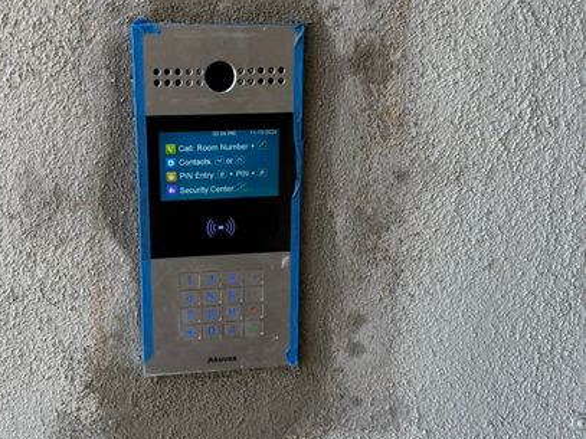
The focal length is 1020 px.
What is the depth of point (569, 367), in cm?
94.0
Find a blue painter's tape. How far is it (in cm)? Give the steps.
Pixel: (143, 173)
Edge pixels: (137, 20), (146, 360)
Size in the image = √((146 - 137)² + (360 - 20)²) = 340 px
True size ≈ 27.5 cm
Distance = focal length · true size / size in the image = 1020 · 27.5 / 340 = 82.5 cm
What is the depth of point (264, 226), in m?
0.868
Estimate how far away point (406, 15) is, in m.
0.857
